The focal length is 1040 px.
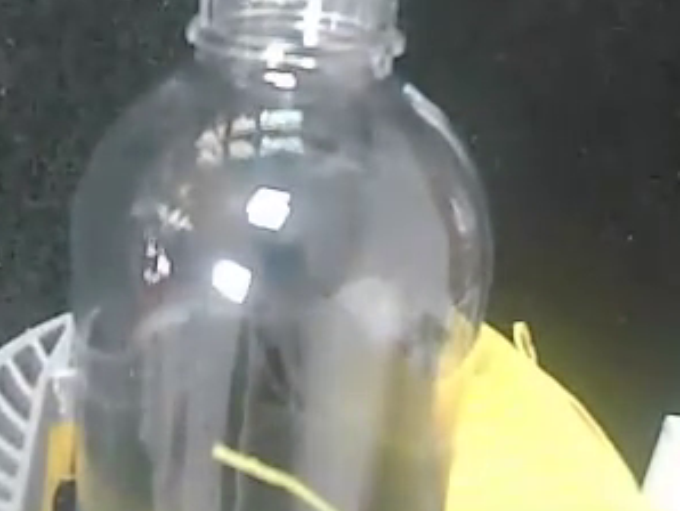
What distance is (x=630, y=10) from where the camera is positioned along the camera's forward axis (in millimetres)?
150

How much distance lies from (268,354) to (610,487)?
3.5 centimetres

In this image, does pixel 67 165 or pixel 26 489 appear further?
pixel 67 165

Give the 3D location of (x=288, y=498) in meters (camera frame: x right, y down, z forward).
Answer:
(-0.005, 0.023, 0.101)

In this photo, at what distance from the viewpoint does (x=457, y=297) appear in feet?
0.352

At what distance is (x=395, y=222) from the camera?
101 millimetres

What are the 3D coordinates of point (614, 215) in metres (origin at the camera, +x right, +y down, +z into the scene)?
(0.039, -0.006, 0.153)

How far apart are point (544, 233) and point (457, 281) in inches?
1.91

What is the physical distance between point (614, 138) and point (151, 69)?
0.219 feet

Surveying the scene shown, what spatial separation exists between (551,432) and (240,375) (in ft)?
0.111

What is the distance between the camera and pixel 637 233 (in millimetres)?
154

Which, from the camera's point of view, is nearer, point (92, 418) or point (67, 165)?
point (92, 418)

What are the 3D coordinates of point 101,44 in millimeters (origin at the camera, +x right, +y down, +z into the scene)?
(-34, -30, 143)

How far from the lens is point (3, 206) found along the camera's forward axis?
14.4 cm

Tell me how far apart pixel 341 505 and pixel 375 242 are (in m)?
0.025

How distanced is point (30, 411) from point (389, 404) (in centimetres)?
3.8

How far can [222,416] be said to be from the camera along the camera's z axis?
99mm

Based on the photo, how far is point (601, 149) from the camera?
0.498ft

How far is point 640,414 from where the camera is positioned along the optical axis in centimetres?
15.6

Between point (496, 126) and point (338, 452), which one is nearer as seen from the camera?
point (338, 452)

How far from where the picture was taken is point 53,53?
0.142 meters
